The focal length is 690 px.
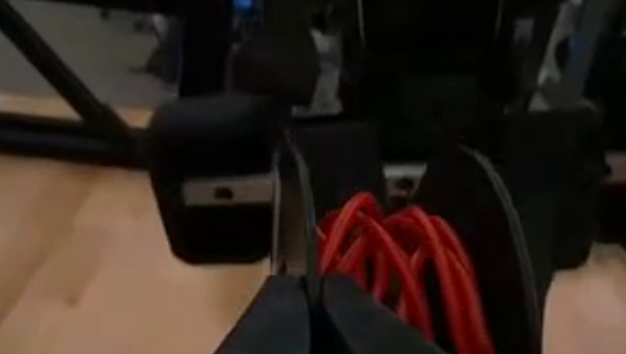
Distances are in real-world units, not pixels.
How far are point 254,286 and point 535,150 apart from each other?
0.38 metres

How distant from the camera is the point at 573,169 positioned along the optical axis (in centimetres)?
19.9

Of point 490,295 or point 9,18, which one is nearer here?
point 490,295

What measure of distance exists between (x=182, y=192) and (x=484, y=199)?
0.12 m

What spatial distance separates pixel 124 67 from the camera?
355.2 centimetres

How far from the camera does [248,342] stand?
0.251 feet

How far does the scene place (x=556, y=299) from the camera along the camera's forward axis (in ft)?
1.96

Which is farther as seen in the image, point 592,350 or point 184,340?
point 592,350

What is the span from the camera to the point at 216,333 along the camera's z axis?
0.48m

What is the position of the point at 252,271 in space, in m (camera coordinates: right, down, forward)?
(-0.051, 0.078, 0.564)

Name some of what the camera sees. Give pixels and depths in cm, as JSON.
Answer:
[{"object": "spool", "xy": [418, 278], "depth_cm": 12.4}]

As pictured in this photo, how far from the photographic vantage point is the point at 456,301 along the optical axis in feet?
0.40

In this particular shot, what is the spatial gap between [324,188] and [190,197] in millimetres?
52

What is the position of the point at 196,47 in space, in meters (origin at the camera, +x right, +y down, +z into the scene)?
(-0.182, -0.199, 1.060)

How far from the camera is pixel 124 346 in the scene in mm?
454

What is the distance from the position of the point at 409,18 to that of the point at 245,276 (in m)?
0.38

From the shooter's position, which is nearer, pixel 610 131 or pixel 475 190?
pixel 475 190

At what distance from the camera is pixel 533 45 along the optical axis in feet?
0.73
